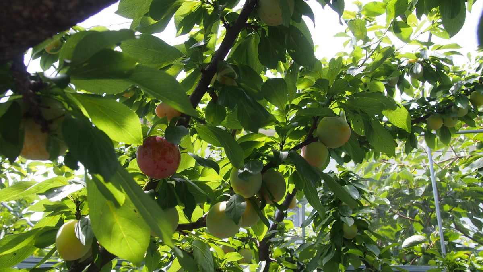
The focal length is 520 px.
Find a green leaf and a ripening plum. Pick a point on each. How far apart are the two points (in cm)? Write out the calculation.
Green leaf: at (117, 226), depth ≈ 47.0 cm
Ripening plum: at (41, 137), depth ≈ 42.3 cm
Difference across the image ≈ 9.6 cm
Depth difference = 47.0 - 42.3 = 4.7 cm
Straight-line distance = √(difference across the image² + depth difference²) = √(9.6² + 4.7²) = 10.7 cm
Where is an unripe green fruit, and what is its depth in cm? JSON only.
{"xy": [70, 242], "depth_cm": 60.0}
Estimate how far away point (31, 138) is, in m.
0.422
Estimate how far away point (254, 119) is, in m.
0.611
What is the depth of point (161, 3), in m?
0.632
